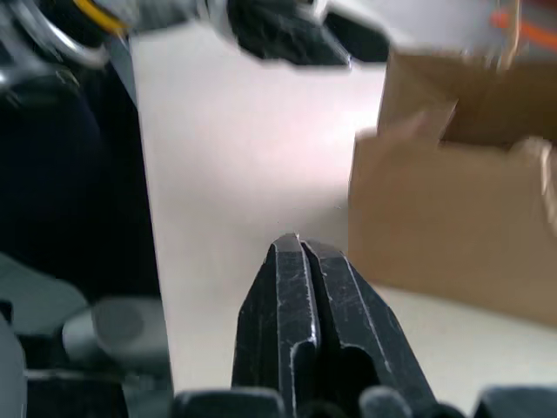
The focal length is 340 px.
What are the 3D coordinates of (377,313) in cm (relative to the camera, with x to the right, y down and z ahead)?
(1.9, 1.9, 6.3)

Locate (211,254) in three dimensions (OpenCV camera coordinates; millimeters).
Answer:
(-47, 35, 264)

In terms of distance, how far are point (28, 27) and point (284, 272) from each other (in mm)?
281

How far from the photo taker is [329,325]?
61 mm

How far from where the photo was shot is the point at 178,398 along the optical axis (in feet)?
0.149

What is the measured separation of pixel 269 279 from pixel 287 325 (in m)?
0.013

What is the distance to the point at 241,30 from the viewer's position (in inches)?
8.79

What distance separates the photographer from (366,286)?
0.224 ft

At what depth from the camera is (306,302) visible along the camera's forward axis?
63 mm

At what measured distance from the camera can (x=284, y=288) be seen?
0.065 meters

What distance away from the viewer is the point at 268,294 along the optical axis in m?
0.065

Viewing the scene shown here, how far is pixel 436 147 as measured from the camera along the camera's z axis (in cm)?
14.3

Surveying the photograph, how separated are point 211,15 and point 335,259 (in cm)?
22.6

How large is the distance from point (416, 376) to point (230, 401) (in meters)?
0.032

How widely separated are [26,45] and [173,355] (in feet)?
0.792

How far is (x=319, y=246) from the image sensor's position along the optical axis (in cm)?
8.0

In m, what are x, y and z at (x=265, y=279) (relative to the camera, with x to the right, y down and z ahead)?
(-0.002, 0.014, 0.070)
